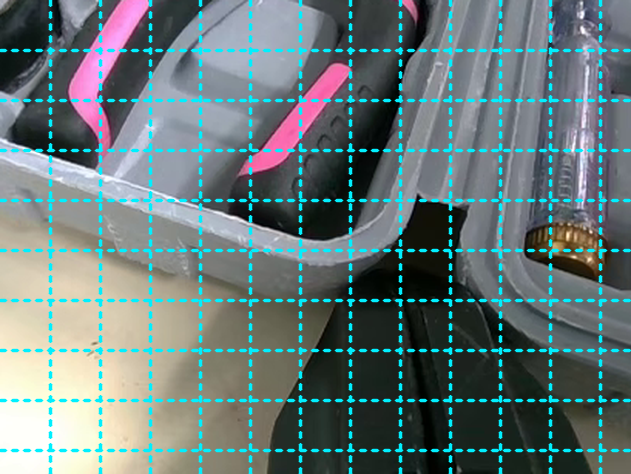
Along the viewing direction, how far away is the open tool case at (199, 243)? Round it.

about 3 inches

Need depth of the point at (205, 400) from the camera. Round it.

about 4 inches

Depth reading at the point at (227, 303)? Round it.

about 4 inches

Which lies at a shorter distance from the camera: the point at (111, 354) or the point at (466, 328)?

the point at (466, 328)

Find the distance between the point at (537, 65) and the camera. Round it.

about 4 inches

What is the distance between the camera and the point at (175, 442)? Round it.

about 4 inches

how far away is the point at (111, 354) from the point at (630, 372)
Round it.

about 3 inches

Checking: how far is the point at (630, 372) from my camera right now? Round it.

about 3 inches

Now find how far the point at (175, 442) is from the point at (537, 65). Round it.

about 3 inches

